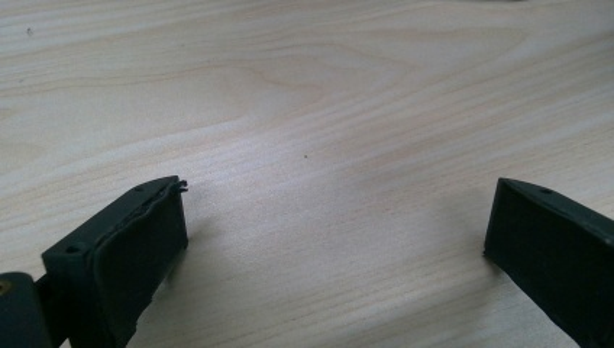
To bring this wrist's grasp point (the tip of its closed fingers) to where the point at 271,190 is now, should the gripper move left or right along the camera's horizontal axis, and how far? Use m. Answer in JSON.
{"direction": "left", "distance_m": 0.022}

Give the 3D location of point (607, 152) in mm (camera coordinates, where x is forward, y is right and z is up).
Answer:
(112, 108, 8)

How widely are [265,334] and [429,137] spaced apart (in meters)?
0.09

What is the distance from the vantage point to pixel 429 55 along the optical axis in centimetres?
13.3

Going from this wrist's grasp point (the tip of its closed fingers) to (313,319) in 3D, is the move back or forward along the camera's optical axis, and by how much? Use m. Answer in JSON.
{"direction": "back", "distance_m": 0.025}

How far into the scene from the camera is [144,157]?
11.2cm

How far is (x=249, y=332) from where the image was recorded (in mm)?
88

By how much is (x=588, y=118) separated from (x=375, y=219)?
9.4cm

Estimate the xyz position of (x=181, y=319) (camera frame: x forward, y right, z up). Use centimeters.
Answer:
(8.9, -3.6, -4.1)

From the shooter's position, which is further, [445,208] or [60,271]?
[445,208]

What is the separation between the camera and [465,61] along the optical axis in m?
0.13

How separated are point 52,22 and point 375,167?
0.16m

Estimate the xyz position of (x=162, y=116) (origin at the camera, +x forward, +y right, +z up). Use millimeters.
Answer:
(120, -55, 22)

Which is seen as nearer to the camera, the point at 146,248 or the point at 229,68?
the point at 146,248

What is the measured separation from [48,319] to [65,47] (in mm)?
130

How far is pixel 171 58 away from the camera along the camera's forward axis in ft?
0.44

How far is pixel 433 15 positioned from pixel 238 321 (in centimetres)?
15.0

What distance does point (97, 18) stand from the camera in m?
0.14

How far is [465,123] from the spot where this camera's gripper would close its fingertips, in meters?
0.06

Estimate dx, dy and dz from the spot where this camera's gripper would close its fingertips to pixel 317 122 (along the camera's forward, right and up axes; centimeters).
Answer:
(0.5, -0.6, 2.7)

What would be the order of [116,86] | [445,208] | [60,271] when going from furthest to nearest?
[116,86] > [445,208] > [60,271]

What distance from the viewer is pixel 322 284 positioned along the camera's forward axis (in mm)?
93

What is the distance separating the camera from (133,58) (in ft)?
0.44

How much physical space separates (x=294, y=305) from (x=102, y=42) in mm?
137

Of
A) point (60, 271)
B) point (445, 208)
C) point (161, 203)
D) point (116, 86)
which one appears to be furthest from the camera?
point (116, 86)

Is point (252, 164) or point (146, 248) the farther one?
point (252, 164)

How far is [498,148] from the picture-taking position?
0.371 ft
